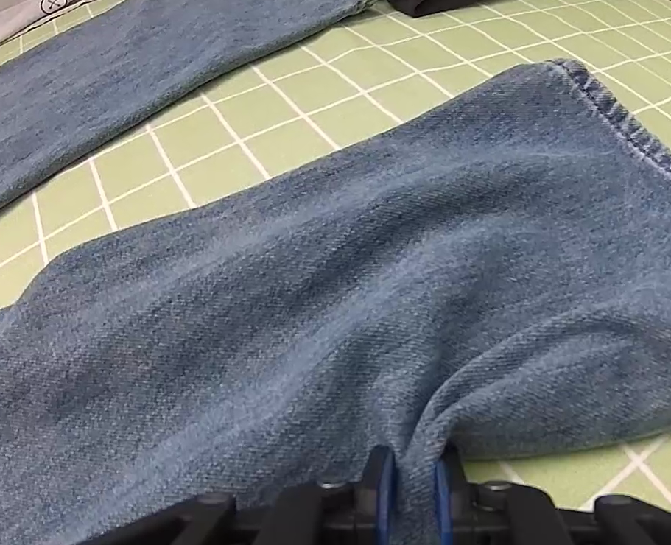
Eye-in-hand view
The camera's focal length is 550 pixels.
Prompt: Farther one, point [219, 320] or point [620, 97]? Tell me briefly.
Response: Farther: point [620, 97]

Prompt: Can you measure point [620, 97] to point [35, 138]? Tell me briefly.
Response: Looks like 14.6 in.

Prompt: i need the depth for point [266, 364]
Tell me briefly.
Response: Close to 7.3 in.

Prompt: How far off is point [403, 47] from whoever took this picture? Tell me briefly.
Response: I'd estimate 13.5 in.

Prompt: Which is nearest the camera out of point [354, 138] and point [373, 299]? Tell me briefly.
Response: Point [373, 299] sits closer.

